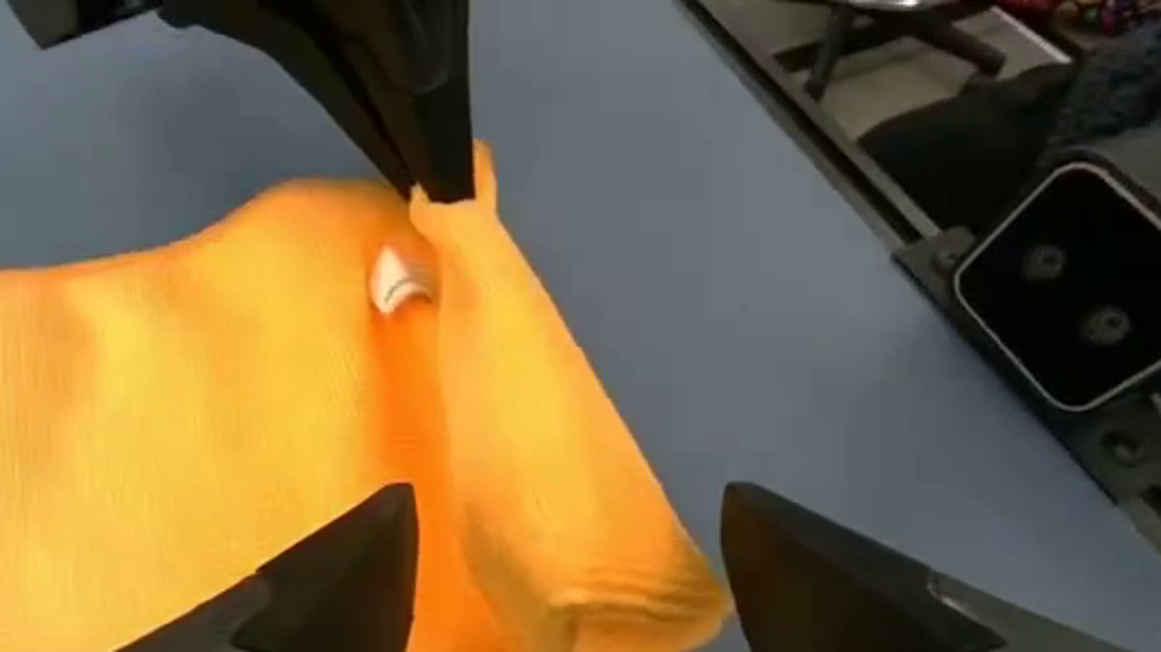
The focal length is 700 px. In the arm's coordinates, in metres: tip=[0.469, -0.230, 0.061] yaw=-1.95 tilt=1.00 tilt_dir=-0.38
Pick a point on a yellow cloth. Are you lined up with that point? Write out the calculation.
Yellow cloth: pixel (100, 423)
Going straight down, the gripper lands at: (562, 563)
Offset right in the image: about -0.112 m
Offset up in the image: about 0.050 m
Image right, in the arm's axes = (cos(yaw), sin(yaw)) = (cos(-1.95), sin(-1.95)) = (-0.370, -0.929)
Image up, in the arm's axes = (-sin(yaw), cos(yaw)) = (0.929, -0.370)
Move = offset right * image right + offset up * image up = -0.112 * (-0.370, -0.929) + 0.050 * (0.929, -0.370) = (0.088, 0.086) m
New position = tip + move = (0.469, -0.230) + (0.088, 0.086) = (0.557, -0.144) m
Length of the move = sqrt(0.088^2 + 0.086^2) = 0.123 m
Lined up (within 0.02 m)? 0.123 >= 0.02, so no
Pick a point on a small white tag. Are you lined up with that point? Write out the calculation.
Small white tag: pixel (399, 280)
Going straight down, the gripper lands at: (562, 563)
Offset right in the image: about -0.038 m
Offset up in the image: about 0.085 m
Image right, in the arm's axes = (cos(yaw), sin(yaw)) = (cos(-1.95), sin(-1.95)) = (-0.370, -0.929)
Image up, in the arm's axes = (-sin(yaw), cos(yaw)) = (0.929, -0.370)
Move = offset right * image right + offset up * image up = -0.038 * (-0.370, -0.929) + 0.085 * (0.929, -0.370) = (0.093, 0.004) m
New position = tip + move = (0.469, -0.230) + (0.093, 0.004) = (0.562, -0.226) m
Length of the move = sqrt(0.093^2 + 0.004^2) = 0.093 m
Lined up (within 0.02 m)? 0.093 >= 0.02, so no
